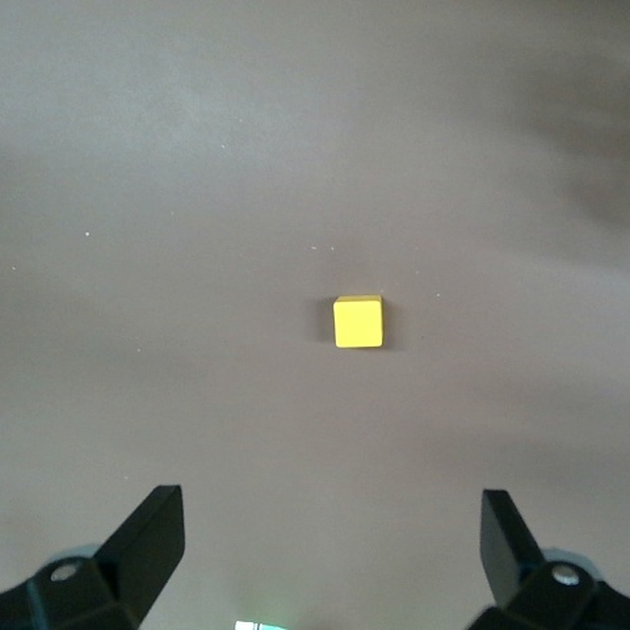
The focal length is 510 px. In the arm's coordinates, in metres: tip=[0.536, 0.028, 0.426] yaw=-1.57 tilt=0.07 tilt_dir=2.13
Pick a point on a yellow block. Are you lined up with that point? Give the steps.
Yellow block: pixel (357, 314)
Where the gripper would land: (377, 318)
Offset right in the picture ~ -0.021 m
Offset up in the picture ~ 0.005 m
Picture right, in the arm's axes = (cos(yaw), sin(yaw)) = (cos(-1.57), sin(-1.57)) = (0.001, -1.000)
Picture up, in the arm's axes = (-sin(yaw), cos(yaw)) = (1.000, 0.001)
Move = offset right * picture right + offset up * picture up = -0.021 * (0.001, -1.000) + 0.005 * (1.000, 0.001) = (0.005, 0.021) m
Goal = tip + move = (0.536, 0.028) + (0.005, 0.021) = (0.541, 0.049) m
Length of the move = sqrt(0.005**2 + 0.021**2) = 0.022 m
Lined up (within 0.02 m)? 0.022 >= 0.02, so no
